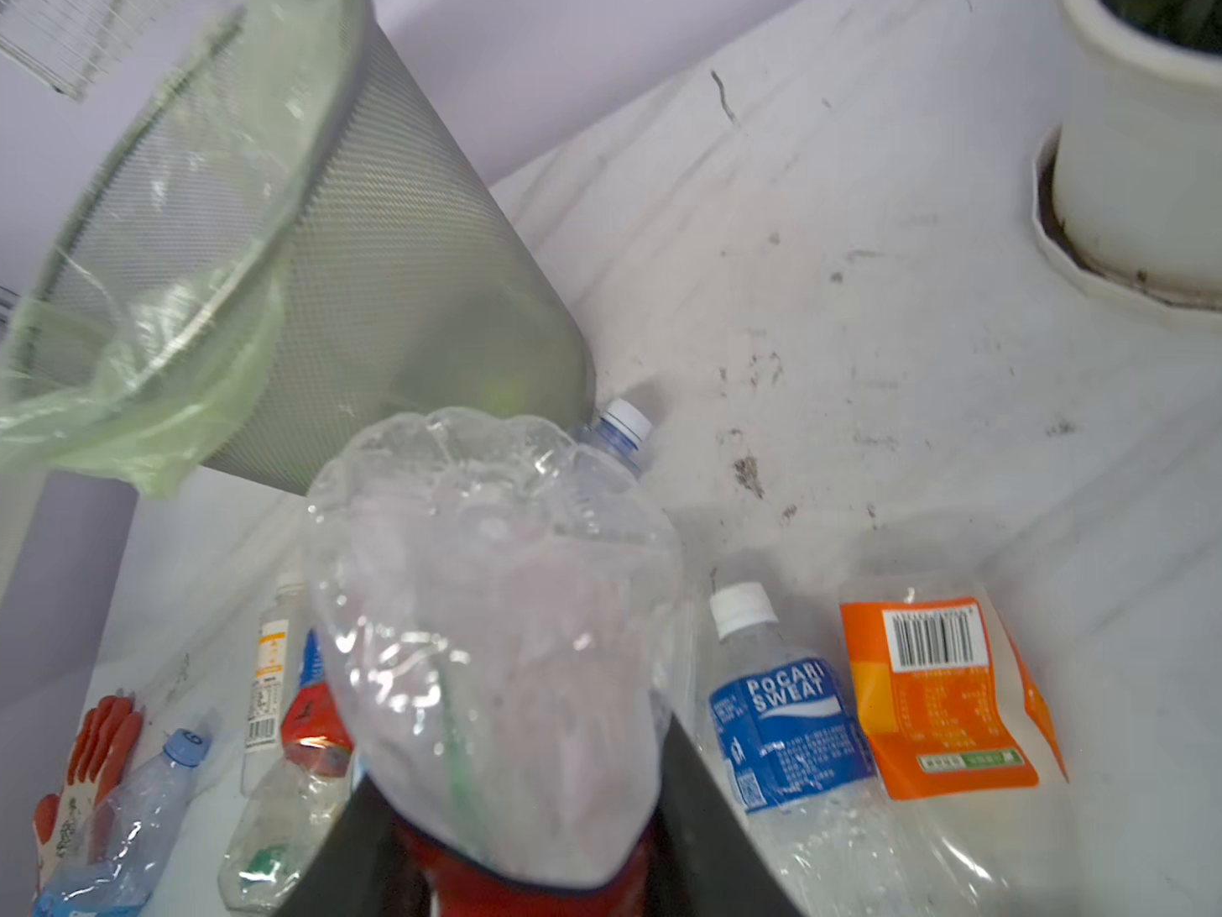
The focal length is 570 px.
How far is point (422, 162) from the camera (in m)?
0.275
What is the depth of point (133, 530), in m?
0.744
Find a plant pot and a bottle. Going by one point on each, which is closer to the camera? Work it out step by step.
Plant pot: at (1202, 145), depth ≈ 22.0 cm
Bottle: at (133, 827), depth ≈ 48.0 cm
Comparison: 22.0 < 48.0
Closer: plant pot
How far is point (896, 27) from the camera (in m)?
0.438
